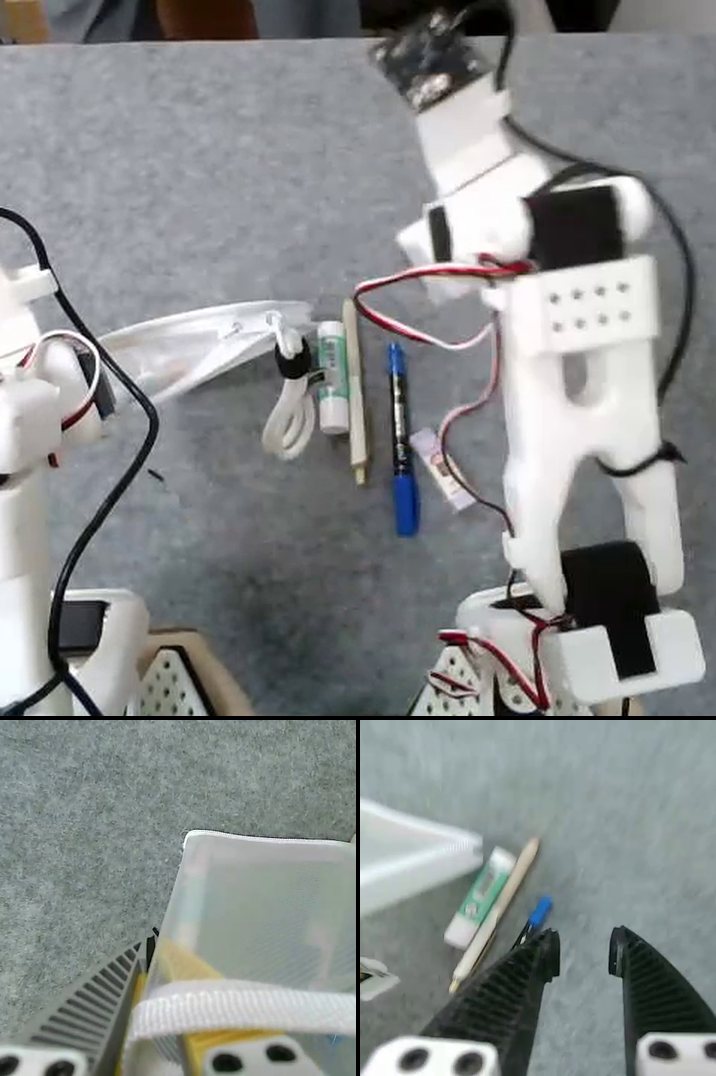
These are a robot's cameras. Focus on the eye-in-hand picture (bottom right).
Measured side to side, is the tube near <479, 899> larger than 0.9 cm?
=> yes
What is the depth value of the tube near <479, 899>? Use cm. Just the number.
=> 26.5
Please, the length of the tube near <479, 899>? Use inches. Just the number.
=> 3.3
